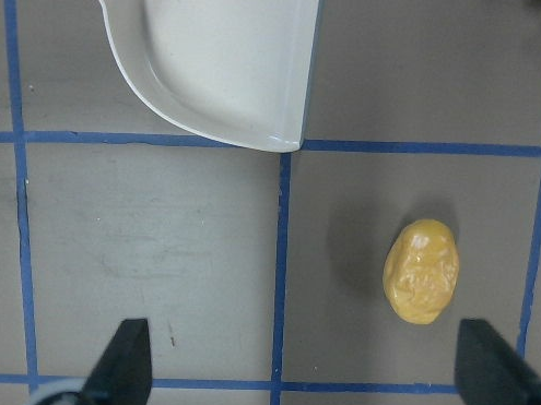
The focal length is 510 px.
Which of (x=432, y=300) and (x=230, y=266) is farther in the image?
(x=230, y=266)

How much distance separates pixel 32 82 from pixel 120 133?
8.9 centimetres

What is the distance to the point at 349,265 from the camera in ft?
1.56

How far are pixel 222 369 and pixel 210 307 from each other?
0.06 metres

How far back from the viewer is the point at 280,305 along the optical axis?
47.6 cm

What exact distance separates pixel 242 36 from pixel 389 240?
230mm

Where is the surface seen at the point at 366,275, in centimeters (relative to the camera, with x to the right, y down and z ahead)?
(9.1, 6.9, 47.7)

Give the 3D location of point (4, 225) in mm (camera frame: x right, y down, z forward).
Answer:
(-242, 21, 456)

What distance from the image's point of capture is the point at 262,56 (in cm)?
45.7

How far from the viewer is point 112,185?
45.9 centimetres

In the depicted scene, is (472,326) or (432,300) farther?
(432,300)

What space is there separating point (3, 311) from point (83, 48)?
0.829 feet

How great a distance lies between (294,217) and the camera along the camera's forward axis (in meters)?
0.47

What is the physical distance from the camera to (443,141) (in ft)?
1.54

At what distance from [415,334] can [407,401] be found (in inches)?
2.64

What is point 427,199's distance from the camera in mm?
473

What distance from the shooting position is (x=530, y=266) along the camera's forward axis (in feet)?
1.59

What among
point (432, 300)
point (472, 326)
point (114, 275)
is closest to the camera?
point (472, 326)

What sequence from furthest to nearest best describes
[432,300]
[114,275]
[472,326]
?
[114,275] > [432,300] > [472,326]

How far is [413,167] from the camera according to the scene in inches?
18.49

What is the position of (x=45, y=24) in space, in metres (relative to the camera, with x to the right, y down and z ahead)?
(-0.198, -0.156, 0.445)

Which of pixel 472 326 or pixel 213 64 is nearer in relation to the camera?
pixel 472 326

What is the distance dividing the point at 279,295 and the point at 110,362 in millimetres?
365
